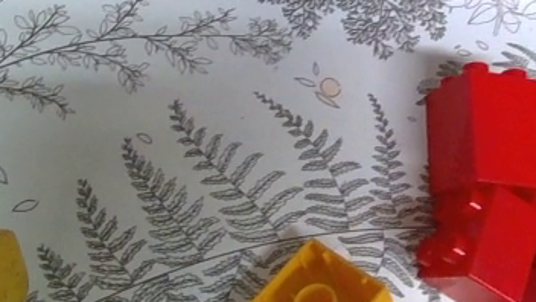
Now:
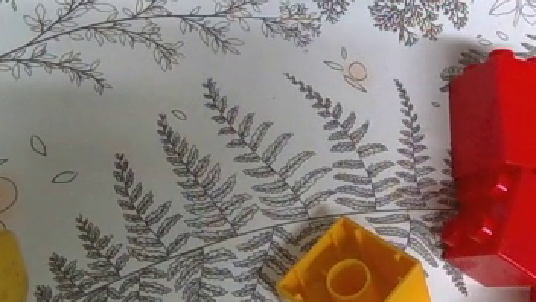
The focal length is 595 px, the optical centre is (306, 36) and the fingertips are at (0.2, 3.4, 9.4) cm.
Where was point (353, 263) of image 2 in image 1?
[320, 288]
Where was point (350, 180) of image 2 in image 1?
[322, 200]
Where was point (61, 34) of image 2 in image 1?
[23, 59]
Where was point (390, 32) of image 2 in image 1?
[364, 46]
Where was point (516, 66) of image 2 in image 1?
[491, 80]
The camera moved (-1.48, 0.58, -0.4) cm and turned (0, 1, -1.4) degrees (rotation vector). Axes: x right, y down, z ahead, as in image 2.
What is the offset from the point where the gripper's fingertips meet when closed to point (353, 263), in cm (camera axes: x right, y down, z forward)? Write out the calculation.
Same point in image 1: (320, 288)
Lens distortion: small
Without the rotation = (320, 288) rotated by (0, -1, 1.4) degrees = (303, 288)
Shift in x = 303 − 353 = -50 px
Pixels from centre = 303 − 306 = -3 px
Depth = (focal length × move right − pixels from centre × move ahead) / shift = (595 × (-1.48) − (-3) × (-0.4)) / (-50) = (-880.6 − 1.2) / (-50) = -881.8 / (-50) = 17.6 cm
Right of the camera = (x − centre x) × depth / focal length = (353 − 306) × 17.6 / 595 = 1.4 cm
Down from the camera = (y − centre y) × depth / focal length = (263 − 36) × 17.6 / 595 = 6.7 cm
Offset = (right, down, depth) − fingertips = (1.4, 6.7, 17.6) − (0.2, 3.4, 9.4) = (1.2, 3.3, 8.2) cm
Would the fingertips close on that exact spot? no
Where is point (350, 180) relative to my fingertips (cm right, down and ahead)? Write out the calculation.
Same point in image 1: (322, 200)
Lens distortion: small
Without the rotation = (322, 200) rotated by (0, -1, 1.4) degrees = (308, 200)
Shift in x = 308 − 350 = -42 px
Pixels from centre = 308 − 306 = 2 px
Depth = (focal length × move right − pixels from centre × move ahead) / shift = (595 × (-1.48) − 2 × (-0.4)) / (-42) = (-880.6 − (-0.8)) / (-42) = -879.8 / (-42) = 20.9 cm
Right of the camera = (x − centre x) × depth / focal length = (350 − 306) × 20.9 / 595 = 1.5 cm
Down from the camera = (y − centre y) × depth / focal length = (180 − 36) × 20.9 / 595 = 5.1 cm
Offset = (right, down, depth) − fingertips = (1.5, 5.1, 20.9) − (0.2, 3.4, 9.4) = (1.3, 1.7, 11.5) cm
Would the fingertips close on that exact spot? no
